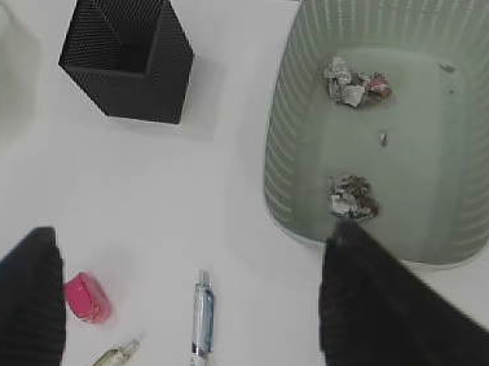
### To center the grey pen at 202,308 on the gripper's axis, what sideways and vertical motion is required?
1.5 cm to the right, then 27.2 cm down

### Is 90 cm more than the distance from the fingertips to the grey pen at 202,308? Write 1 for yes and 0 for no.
1

